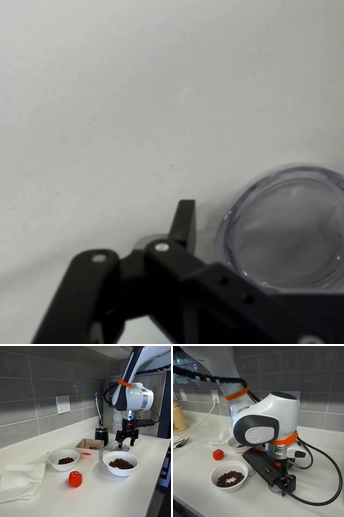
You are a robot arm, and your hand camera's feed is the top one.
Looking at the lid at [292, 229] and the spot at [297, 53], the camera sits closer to the spot at [297, 53].
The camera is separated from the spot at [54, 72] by 159mm.
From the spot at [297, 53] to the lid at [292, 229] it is 90mm.
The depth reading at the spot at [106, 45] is 154mm.
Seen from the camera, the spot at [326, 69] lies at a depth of 153mm.
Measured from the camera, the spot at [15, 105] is 164mm away.
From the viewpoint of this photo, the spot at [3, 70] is 159mm away.
